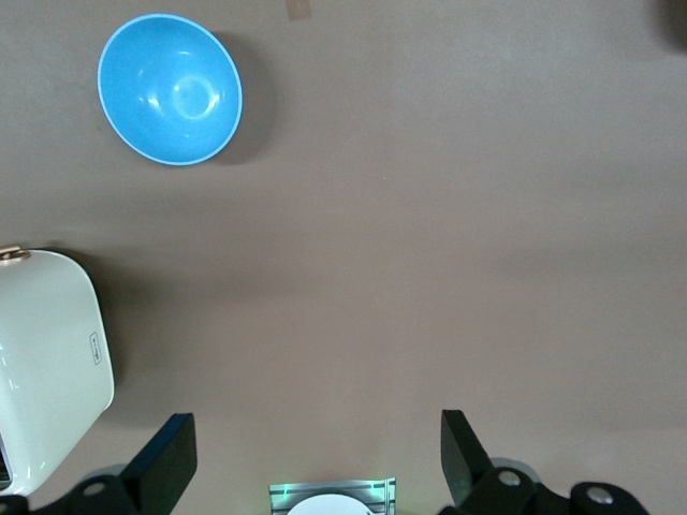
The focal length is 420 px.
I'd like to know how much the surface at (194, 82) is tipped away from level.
about 7 deg
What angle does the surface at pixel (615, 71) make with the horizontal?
about 0 deg
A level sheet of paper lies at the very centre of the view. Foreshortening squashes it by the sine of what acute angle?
about 71 deg
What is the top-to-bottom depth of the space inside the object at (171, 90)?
about 5 cm
